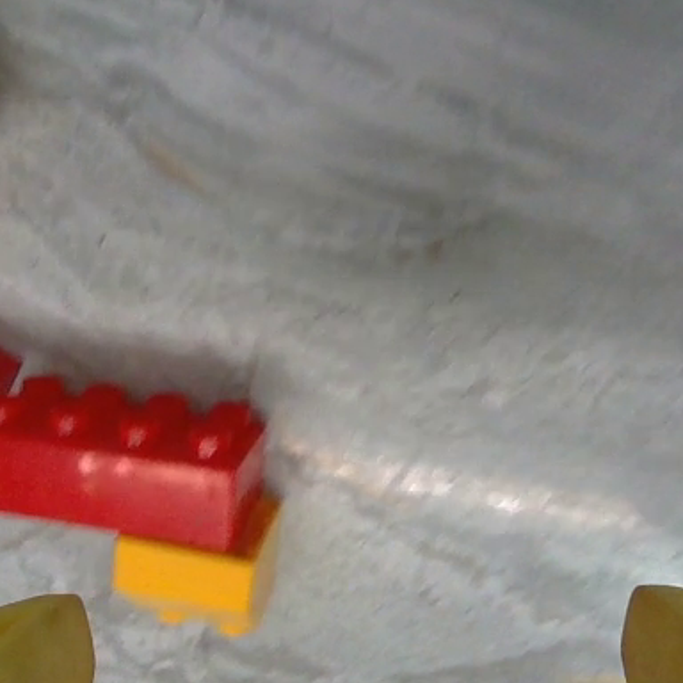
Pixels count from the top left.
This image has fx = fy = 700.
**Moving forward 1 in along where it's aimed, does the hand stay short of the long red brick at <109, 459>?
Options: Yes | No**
Yes

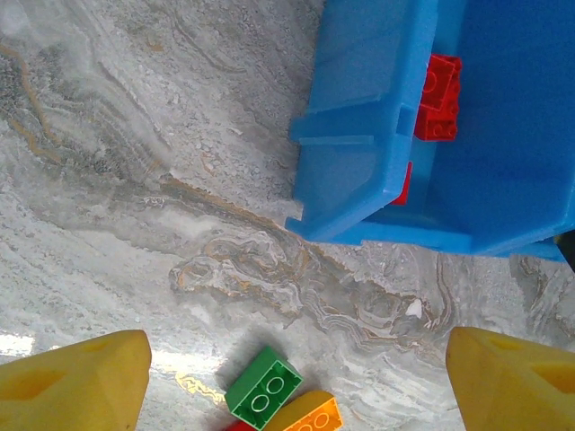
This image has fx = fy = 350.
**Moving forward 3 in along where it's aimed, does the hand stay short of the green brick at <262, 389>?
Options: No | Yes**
Yes

